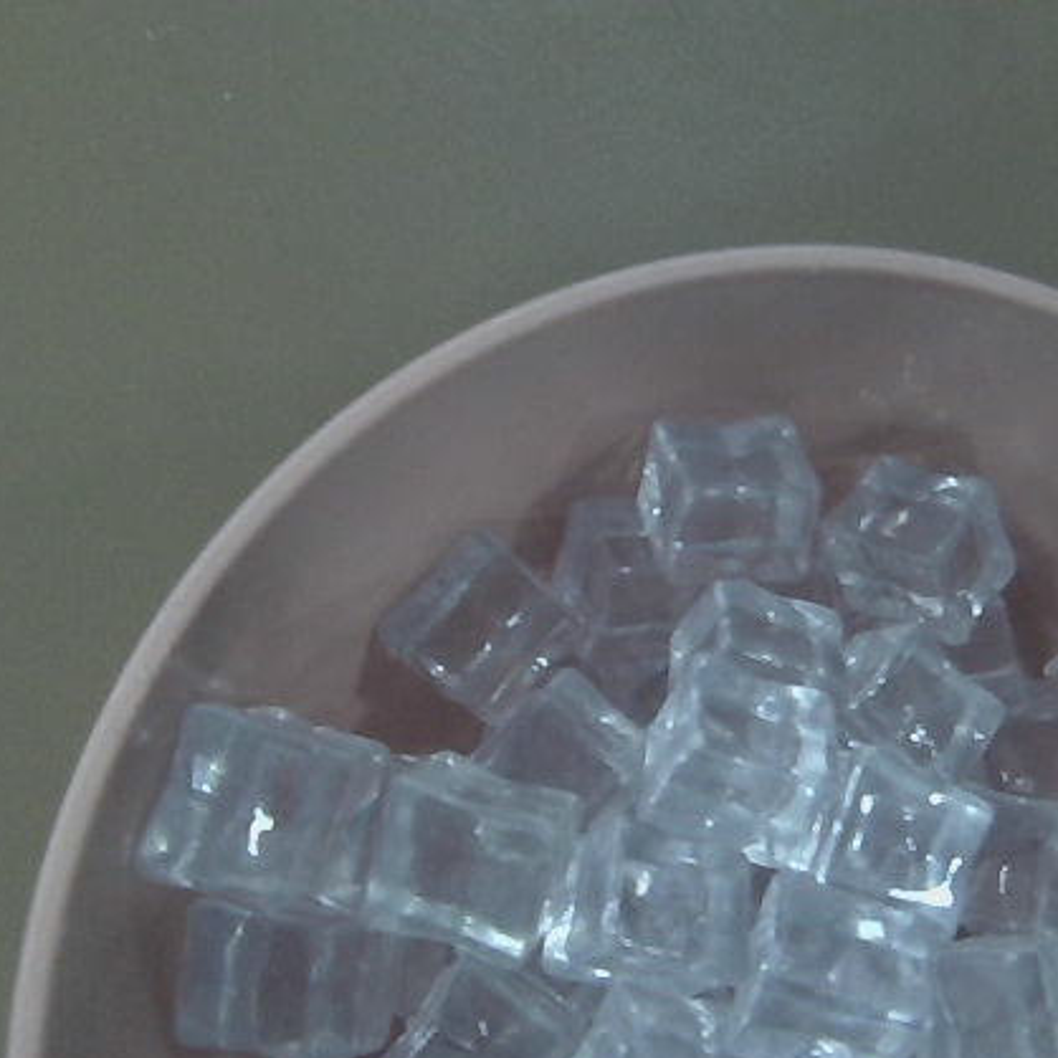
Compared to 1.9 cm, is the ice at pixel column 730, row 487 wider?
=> yes
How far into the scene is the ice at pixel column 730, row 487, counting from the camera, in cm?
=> 18.9 cm
